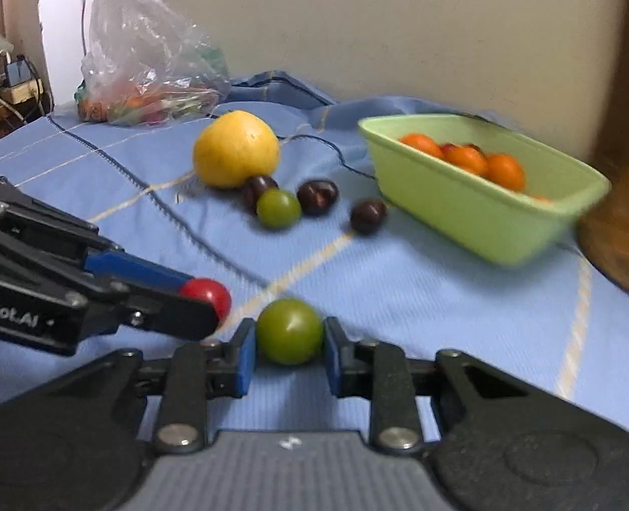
- Of the point at column 56, row 294 and the point at column 266, row 372, which is a longer way from the camera?
= point at column 266, row 372
- Is the point at column 311, row 113 more distant from the camera than 0.2 metres? True or false?
= True.
- Need the closer of the point at column 339, row 439 and the point at column 218, row 58 to the camera.
= point at column 339, row 439
- Compute the depth of the point at column 42, row 161 in camera coordinates. Answer in meters.
= 0.319
- distance camera the point at column 426, row 281
Answer in meters.
= 0.201
